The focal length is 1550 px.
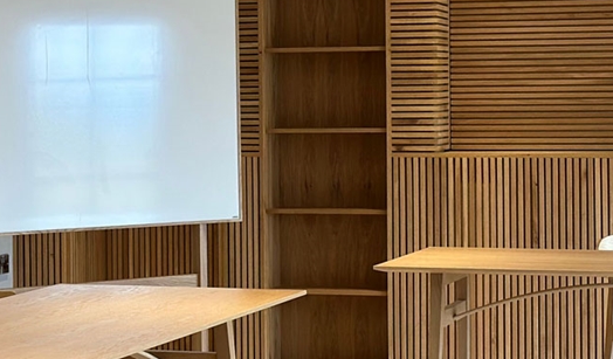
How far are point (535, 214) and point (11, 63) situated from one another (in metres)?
2.64

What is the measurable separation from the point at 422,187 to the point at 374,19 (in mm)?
961

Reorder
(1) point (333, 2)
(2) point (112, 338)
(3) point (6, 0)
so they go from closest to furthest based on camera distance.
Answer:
1. (2) point (112, 338)
2. (3) point (6, 0)
3. (1) point (333, 2)

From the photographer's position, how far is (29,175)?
22.8ft

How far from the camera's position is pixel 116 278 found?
852 cm

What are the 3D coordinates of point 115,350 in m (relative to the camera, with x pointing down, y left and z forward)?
(0.43, 0.49, 3.93)

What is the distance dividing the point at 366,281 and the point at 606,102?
60.9 inches

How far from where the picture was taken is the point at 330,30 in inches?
322

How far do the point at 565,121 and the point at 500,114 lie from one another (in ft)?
1.11

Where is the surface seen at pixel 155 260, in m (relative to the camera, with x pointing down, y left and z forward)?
(0.44, 0.82, 8.42)

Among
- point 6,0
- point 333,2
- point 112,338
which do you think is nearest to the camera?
point 112,338

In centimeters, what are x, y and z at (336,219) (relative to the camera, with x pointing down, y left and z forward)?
(21, -16, 824)

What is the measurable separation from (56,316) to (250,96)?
11.7 ft

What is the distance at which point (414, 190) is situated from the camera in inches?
307

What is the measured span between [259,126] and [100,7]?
4.07 feet

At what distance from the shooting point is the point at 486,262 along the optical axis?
5838mm

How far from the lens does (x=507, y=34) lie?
8.04 m

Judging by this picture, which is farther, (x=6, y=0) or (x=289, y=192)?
(x=289, y=192)

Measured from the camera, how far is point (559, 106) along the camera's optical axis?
7994 millimetres

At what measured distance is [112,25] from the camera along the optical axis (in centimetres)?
722

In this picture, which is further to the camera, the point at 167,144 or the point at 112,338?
the point at 167,144

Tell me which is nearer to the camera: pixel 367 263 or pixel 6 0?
pixel 6 0

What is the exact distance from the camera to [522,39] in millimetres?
8023
